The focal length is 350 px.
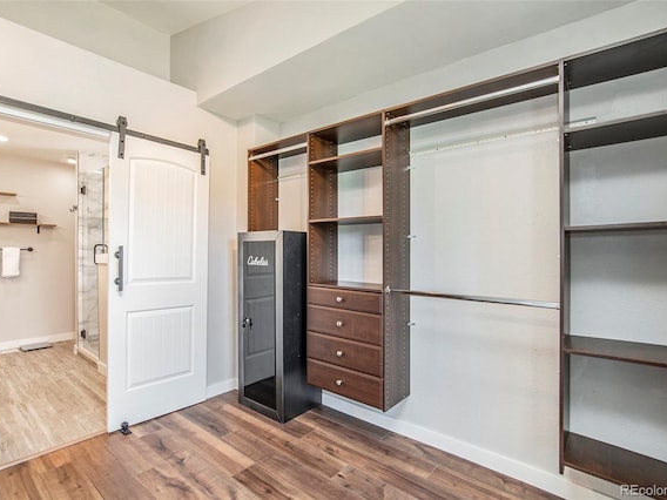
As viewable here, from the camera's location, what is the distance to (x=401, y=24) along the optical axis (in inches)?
75.1

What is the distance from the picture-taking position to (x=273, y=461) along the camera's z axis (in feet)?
7.16

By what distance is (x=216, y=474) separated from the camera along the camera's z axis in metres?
2.04

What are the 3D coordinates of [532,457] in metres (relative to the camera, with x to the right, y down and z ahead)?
(1.13, 1.18, 2.03)

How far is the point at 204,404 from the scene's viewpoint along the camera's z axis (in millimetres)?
2976

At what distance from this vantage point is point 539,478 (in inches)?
78.2

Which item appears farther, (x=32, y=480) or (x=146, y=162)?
(x=146, y=162)

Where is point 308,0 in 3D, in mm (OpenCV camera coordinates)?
(-160, -1544, 2150)

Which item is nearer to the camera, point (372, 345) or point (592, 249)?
point (592, 249)

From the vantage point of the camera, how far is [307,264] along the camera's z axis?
269 centimetres

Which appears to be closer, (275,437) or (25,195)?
(275,437)

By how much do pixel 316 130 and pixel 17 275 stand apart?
4.69 metres

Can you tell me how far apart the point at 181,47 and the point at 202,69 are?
1.90 feet

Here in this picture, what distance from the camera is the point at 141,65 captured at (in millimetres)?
3299

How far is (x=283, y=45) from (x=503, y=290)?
2.10 metres

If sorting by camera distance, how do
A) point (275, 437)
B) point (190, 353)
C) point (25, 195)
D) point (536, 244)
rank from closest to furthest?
point (536, 244), point (275, 437), point (190, 353), point (25, 195)

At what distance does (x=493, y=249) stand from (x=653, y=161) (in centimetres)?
82

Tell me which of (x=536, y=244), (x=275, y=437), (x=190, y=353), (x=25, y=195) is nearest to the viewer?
(x=536, y=244)

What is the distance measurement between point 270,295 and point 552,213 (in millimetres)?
1978

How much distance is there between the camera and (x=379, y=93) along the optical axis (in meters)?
2.67

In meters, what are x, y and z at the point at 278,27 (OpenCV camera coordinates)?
(-0.37, -1.50, 2.33)

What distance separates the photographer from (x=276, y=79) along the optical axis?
99.6 inches

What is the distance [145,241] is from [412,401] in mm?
2337
